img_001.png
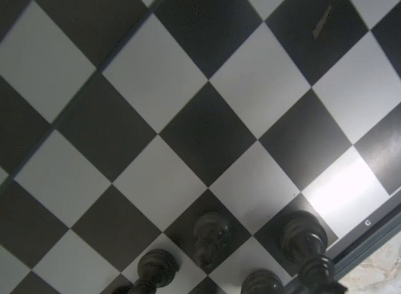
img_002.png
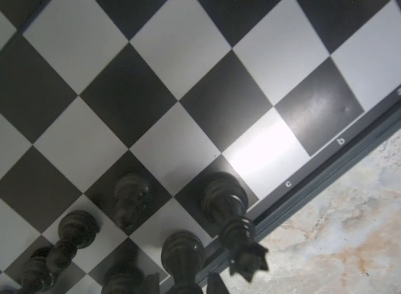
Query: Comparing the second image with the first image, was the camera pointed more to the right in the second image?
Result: yes
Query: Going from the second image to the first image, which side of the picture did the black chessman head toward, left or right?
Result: right
